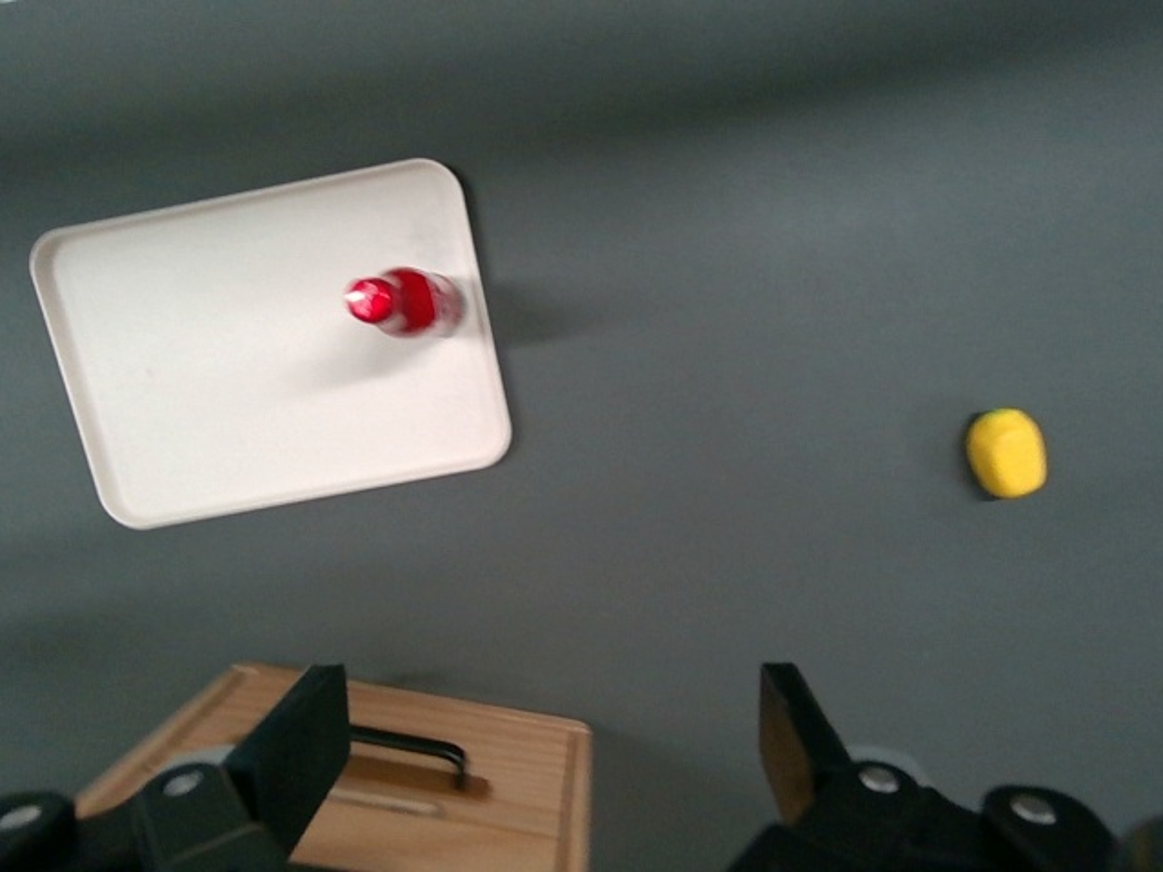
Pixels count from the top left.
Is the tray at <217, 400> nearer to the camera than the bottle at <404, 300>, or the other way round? bottle
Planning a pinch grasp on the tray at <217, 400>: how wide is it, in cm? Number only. 26.8
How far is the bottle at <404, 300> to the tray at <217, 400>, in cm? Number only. 27.0
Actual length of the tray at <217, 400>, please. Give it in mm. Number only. 379
